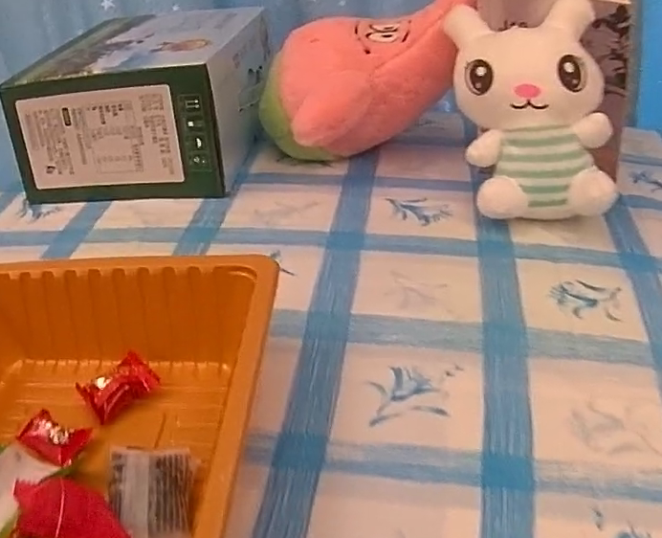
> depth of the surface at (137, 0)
953 mm
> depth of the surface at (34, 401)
425 mm
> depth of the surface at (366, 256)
550 mm
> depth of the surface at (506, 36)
561 mm
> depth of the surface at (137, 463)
346 mm
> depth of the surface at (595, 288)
510 mm
